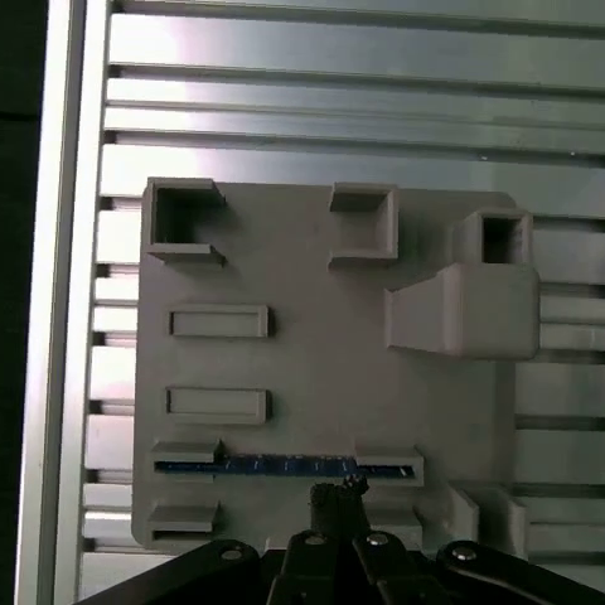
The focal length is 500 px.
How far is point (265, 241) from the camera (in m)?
0.285
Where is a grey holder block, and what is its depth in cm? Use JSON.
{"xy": [475, 311], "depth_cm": 14.8}
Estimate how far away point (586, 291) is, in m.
0.297
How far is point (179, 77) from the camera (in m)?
0.298
